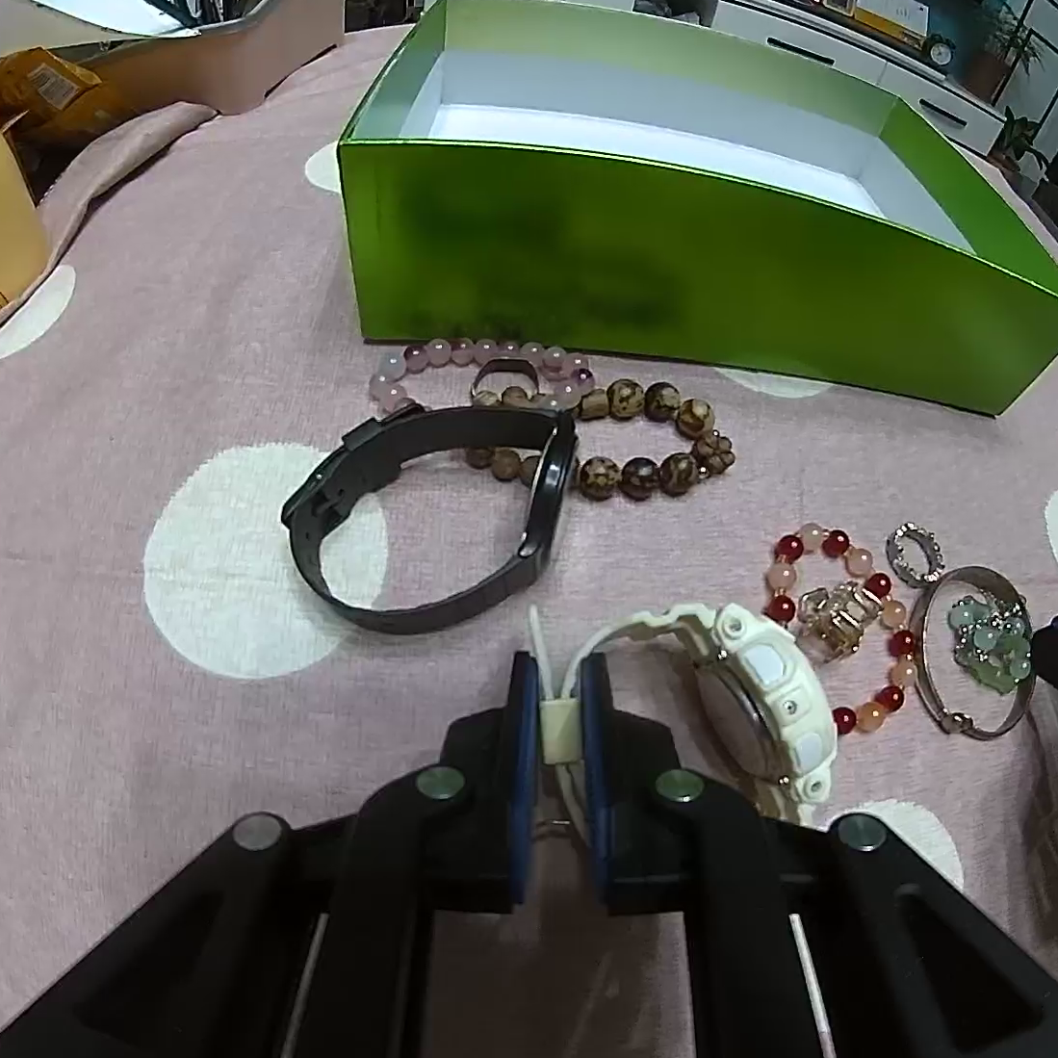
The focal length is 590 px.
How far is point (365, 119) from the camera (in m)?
0.132
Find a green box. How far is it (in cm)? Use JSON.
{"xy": [574, 175], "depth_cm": 13.1}
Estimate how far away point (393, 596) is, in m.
0.144
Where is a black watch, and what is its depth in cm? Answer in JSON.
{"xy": [371, 453], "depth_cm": 14.4}
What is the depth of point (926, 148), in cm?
23.6
